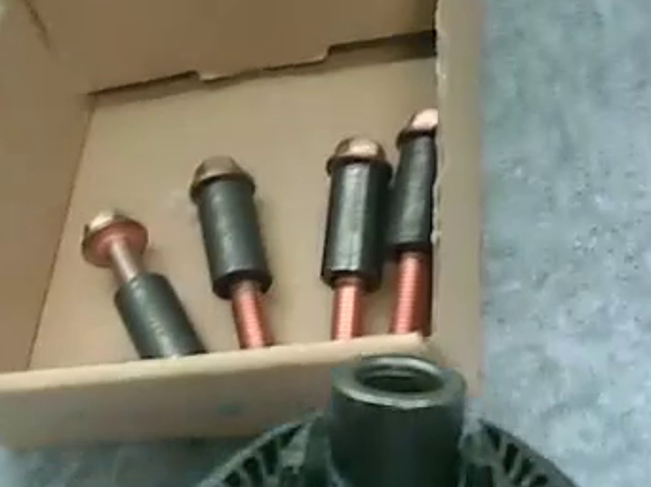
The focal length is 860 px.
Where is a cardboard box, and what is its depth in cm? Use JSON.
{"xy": [259, 29], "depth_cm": 29.0}
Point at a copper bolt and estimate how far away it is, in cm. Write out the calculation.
Pixel: (115, 238)
Endpoints: (86, 225), (142, 260)
Size in the image = √((142 − 86)² + (260 − 225)²) = 66 px
True size ≈ 2.1 cm
Distance from the camera = focal length × true size / size in the image = 860 × 2.1 / 66 = 27.4 cm
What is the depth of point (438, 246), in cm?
20.3
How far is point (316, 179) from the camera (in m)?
0.28
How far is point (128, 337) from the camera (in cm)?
27.1
